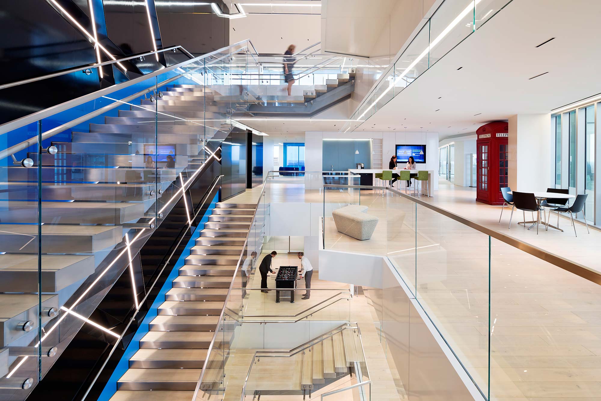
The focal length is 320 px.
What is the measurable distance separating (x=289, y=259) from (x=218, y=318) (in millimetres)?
8940

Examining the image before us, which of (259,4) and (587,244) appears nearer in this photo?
(587,244)

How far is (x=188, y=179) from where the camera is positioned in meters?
4.45

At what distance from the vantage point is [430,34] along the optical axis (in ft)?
12.3

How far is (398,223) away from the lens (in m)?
4.21

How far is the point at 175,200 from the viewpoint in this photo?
3982mm

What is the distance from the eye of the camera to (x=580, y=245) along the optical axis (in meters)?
5.55

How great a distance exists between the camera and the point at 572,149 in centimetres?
864

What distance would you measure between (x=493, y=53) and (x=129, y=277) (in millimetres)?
5959

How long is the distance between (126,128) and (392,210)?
3477mm

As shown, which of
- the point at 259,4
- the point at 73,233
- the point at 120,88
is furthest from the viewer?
the point at 259,4

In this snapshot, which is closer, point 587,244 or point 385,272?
point 385,272

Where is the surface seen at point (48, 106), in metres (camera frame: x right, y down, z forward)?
(-3.36, -1.25, 4.28)

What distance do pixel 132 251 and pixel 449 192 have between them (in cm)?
1489

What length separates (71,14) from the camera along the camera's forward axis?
4.38 meters

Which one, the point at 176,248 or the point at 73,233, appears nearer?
the point at 73,233

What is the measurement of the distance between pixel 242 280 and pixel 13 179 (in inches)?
146

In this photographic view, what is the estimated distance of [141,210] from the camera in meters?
3.08

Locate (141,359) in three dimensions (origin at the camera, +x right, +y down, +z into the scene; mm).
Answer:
(-2310, 2308, 4684)

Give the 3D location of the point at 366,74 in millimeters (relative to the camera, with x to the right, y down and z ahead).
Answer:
(1698, -3242, 8273)

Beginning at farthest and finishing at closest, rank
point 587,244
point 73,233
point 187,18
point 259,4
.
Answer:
point 259,4 > point 187,18 > point 587,244 > point 73,233

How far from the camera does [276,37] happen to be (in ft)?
40.8

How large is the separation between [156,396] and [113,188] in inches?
122
